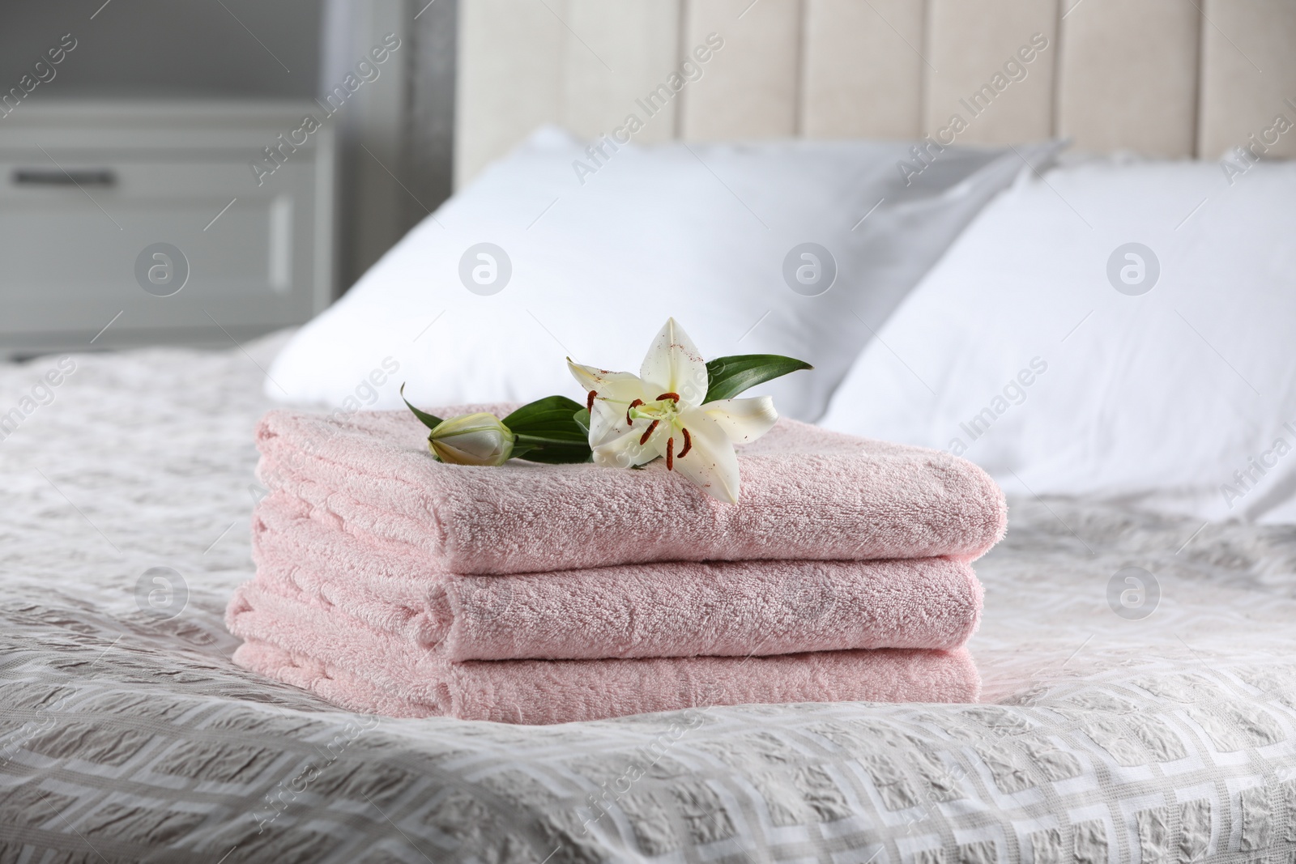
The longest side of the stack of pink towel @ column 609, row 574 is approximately 36.6 cm.
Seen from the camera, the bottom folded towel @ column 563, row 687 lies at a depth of 95.6 cm.
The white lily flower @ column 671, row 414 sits 98.7 cm from the camera.
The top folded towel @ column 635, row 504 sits 95.3 cm from the camera.
